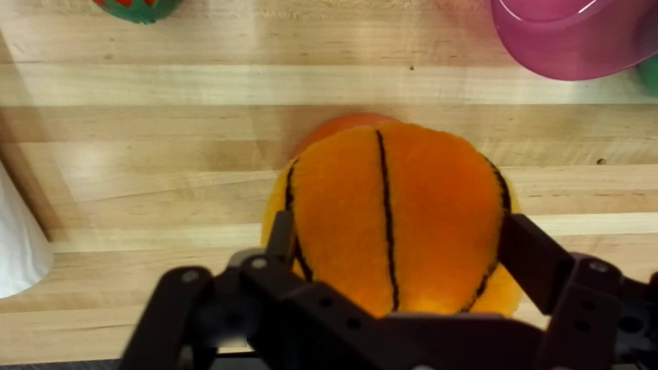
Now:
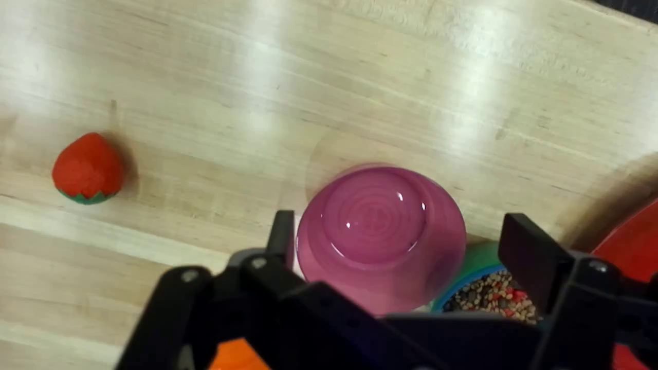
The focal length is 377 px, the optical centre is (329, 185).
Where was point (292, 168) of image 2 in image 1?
out of view
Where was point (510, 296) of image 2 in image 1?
out of view
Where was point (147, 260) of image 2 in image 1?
[246, 105]
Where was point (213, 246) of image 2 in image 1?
[330, 59]
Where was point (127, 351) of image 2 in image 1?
on the gripper
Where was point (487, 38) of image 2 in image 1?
out of view
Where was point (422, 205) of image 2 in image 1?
out of view
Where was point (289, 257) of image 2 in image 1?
on the gripper
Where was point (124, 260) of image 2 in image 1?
[216, 115]
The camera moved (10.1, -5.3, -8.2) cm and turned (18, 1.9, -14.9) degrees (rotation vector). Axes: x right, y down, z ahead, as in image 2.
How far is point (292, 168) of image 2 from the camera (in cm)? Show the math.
Same point in image 1: out of view, so can't triangulate
Depth by eye ~ 29.6 cm
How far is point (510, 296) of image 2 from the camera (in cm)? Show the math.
Same point in image 1: out of view, so can't triangulate
Depth by eye ~ 30.2 cm
